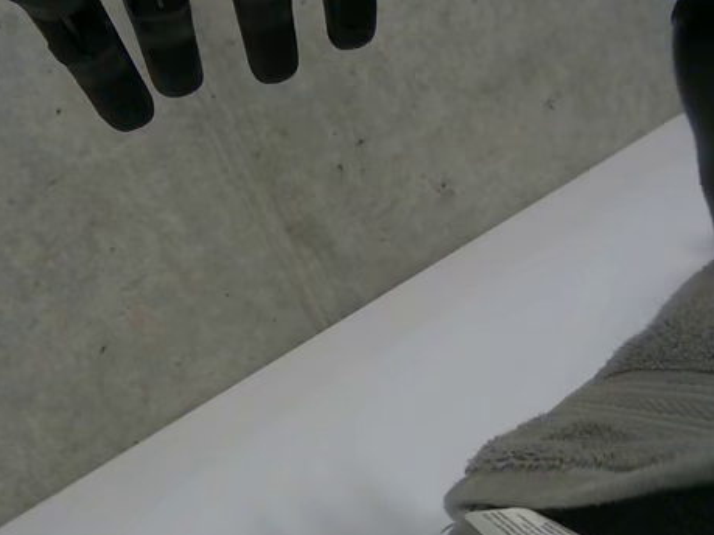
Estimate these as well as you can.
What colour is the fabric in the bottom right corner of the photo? Grey
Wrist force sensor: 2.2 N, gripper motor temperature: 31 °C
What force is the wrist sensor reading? 2.2 N
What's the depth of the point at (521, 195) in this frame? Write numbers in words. seventy-nine centimetres
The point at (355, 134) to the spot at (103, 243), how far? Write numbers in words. twenty-nine centimetres
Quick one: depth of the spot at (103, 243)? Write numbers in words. sixty centimetres
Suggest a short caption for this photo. Gripper above a towel with a tag
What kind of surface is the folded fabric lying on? It is lying on a smooth, plain white surface.
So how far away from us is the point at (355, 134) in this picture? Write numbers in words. seventy centimetres
